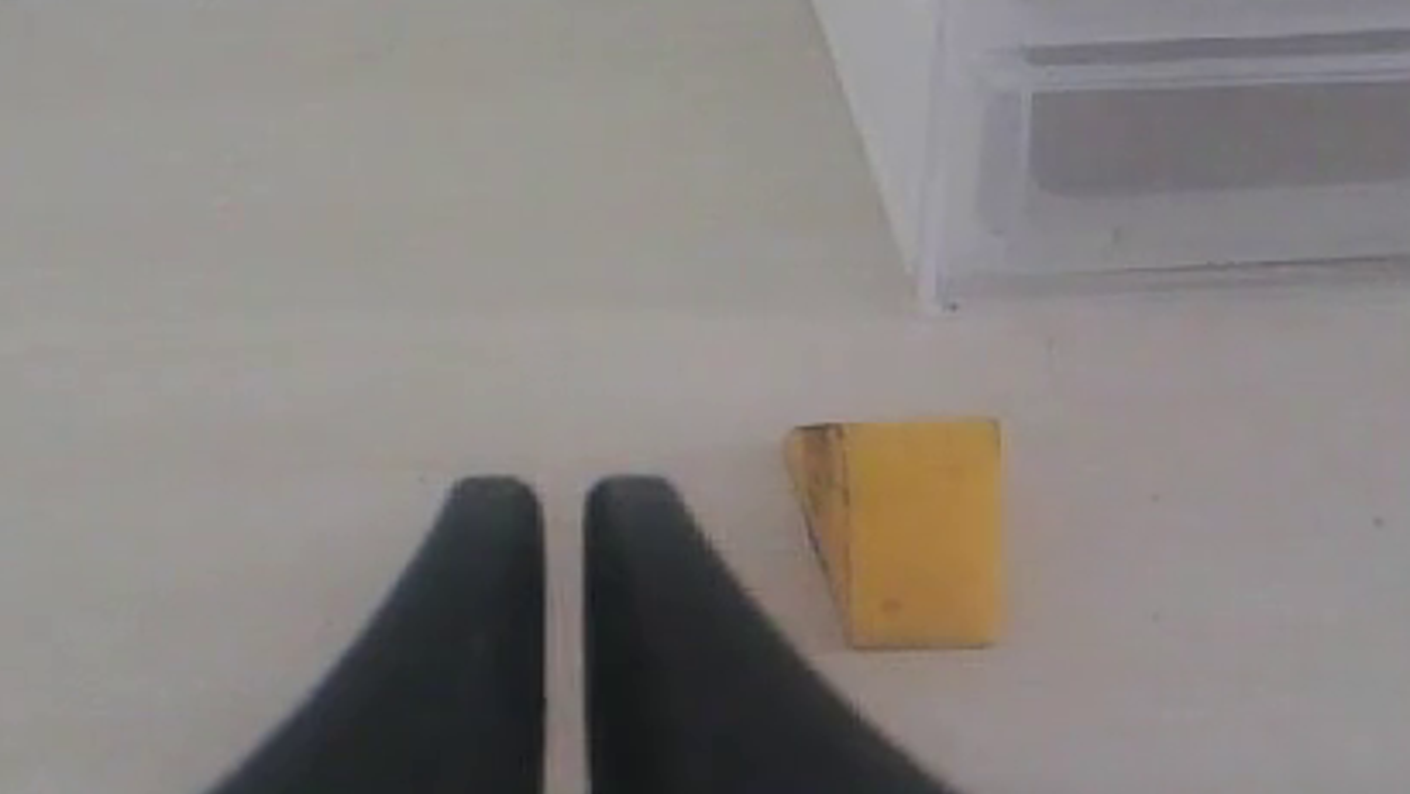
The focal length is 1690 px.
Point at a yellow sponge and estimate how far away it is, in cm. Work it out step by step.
Pixel: (899, 493)
Opposite edges: (893, 425), (901, 648)
Size in pixels = √((901 − 893)² + (648 − 425)²) = 223 px
True size ≈ 4.9 cm
Distance from the camera = focal length × true size ÷ size in pixels = 1690 × 4.9 ÷ 223 = 37.1 cm
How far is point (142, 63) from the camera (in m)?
0.637
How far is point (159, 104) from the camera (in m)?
0.606
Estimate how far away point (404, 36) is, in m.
0.649
